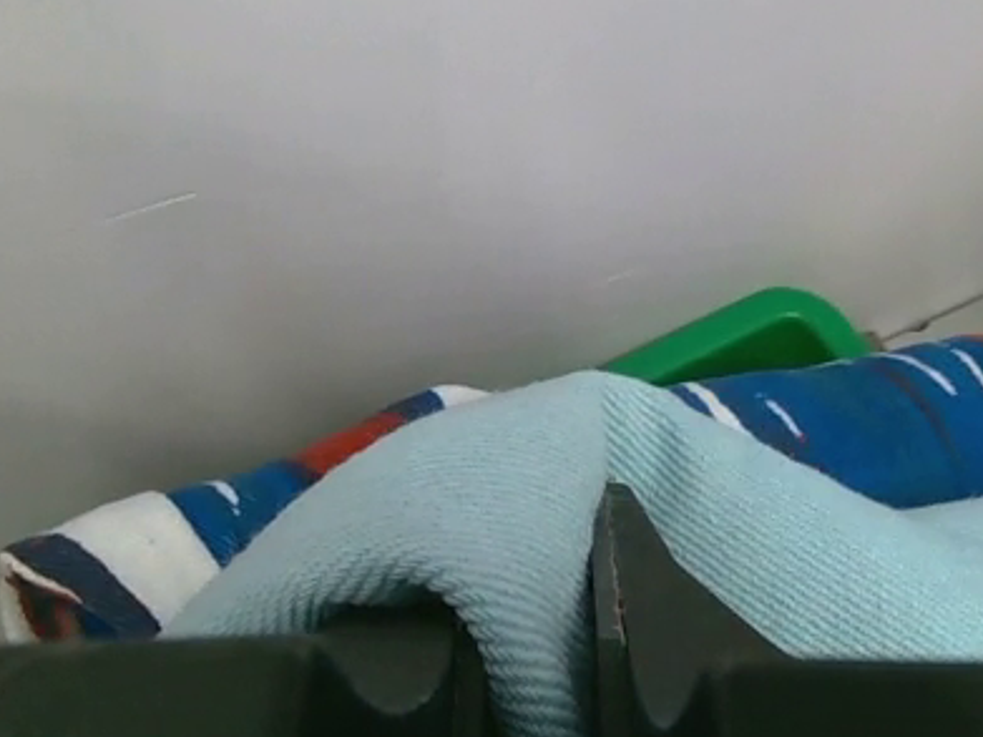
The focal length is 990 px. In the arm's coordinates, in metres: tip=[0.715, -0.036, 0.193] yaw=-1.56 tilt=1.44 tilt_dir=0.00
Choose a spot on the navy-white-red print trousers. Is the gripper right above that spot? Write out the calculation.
Navy-white-red print trousers: pixel (946, 418)
Going straight down, the gripper lands at: (553, 510)
Error right in the picture ≈ 0.085 m
Error up in the picture ≈ 0.043 m
Picture right, in the arm's axes = (cos(yaw), sin(yaw)) = (cos(-1.56), sin(-1.56)) = (0.011, -1.000)
Picture up, in the arm's axes = (-sin(yaw), cos(yaw)) = (1.000, 0.011)
Move = error right · picture right + error up · picture up = 0.085 · (0.011, -1.000) + 0.043 · (1.000, 0.011) = (0.044, -0.085) m
Goal = tip + move = (0.715, -0.036) + (0.044, -0.085) = (0.759, -0.121) m
Distance to move = √(0.044² + (-0.085)²) = 0.096 m
Lined up (within 0.02 m)? 0.096 ≥ 0.02, so no
